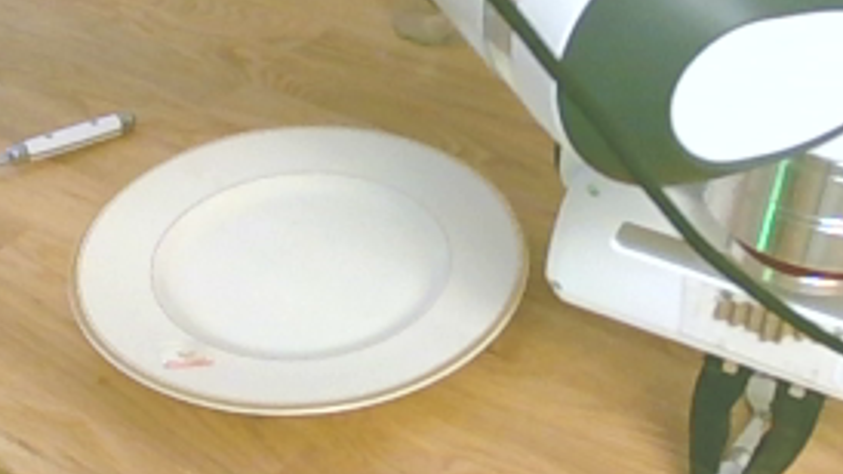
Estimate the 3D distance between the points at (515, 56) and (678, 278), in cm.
17.0
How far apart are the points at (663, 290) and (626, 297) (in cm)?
1.7
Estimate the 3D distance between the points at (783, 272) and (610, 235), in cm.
7.4
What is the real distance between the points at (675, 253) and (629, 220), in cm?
2.2
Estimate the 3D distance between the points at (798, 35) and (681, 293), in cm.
18.3
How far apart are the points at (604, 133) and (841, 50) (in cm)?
6.6
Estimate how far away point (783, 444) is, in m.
0.514
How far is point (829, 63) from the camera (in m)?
0.328
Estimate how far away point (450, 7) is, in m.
0.388
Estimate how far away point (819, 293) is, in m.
0.457
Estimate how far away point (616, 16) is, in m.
0.313
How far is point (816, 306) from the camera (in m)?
0.459
